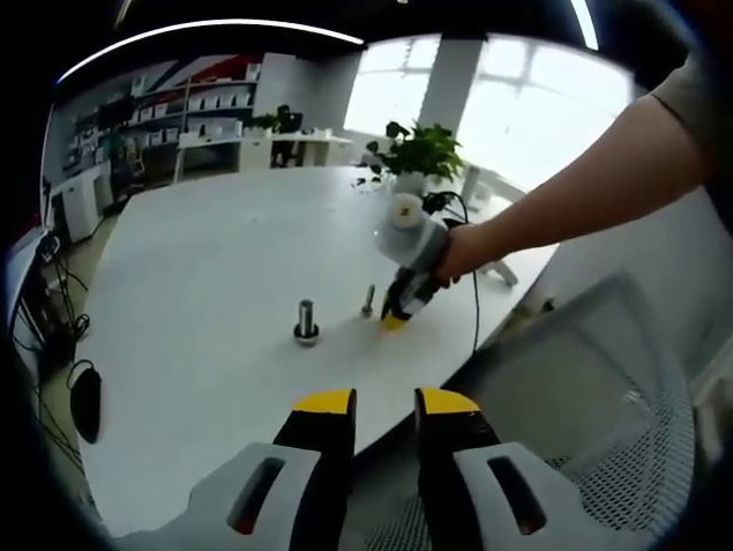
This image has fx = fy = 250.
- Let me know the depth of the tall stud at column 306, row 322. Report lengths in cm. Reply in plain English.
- In camera coordinates, the tall stud at column 306, row 322 has a depth of 30.7 cm.
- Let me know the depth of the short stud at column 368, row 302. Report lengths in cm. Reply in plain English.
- In camera coordinates, the short stud at column 368, row 302 has a depth of 38.8 cm.
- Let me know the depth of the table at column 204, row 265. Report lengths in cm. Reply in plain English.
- In camera coordinates, the table at column 204, row 265 has a depth of 41.9 cm.
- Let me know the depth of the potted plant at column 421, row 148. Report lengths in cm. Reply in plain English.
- In camera coordinates, the potted plant at column 421, row 148 has a depth of 91.3 cm.
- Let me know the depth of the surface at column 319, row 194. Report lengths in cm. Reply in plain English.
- In camera coordinates, the surface at column 319, row 194 has a depth of 86.3 cm.
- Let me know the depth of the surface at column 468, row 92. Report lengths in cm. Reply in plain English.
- In camera coordinates, the surface at column 468, row 92 has a depth of 203.3 cm.
